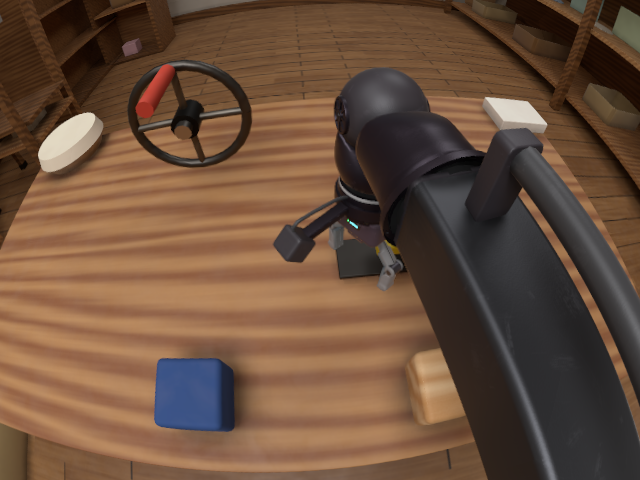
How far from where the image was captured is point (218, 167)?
0.568m

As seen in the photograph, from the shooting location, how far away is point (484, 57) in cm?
248.9

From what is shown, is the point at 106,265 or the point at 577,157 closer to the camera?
the point at 106,265

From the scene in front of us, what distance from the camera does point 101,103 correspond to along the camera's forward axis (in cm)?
224.4

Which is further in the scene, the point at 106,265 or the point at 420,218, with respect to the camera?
the point at 106,265

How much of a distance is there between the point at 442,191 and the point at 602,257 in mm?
86

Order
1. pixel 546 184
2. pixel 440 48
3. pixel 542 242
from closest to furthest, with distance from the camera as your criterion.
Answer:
pixel 546 184 < pixel 542 242 < pixel 440 48

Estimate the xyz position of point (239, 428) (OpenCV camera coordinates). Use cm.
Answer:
(-9.3, 21.9, 32.3)

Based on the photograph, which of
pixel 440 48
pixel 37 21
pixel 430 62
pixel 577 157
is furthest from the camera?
pixel 440 48

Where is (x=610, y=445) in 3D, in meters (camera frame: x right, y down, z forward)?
(0.120, 0.085, 0.075)

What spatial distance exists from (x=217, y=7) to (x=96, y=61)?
1708 millimetres

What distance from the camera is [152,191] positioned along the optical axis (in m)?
0.542

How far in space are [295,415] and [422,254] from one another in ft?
0.887

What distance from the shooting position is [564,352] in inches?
3.99

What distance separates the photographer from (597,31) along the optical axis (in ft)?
4.423

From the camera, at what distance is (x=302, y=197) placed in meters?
0.518

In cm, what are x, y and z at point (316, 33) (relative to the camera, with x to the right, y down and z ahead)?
(-3.4, -202.9, 273.2)

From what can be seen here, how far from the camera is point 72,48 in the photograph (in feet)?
6.884

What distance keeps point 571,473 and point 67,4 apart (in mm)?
4401

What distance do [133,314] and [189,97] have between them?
2166 millimetres

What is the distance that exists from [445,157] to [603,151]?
2.699 m

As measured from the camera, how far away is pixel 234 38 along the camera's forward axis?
278.2cm

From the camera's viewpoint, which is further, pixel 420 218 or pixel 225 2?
pixel 225 2
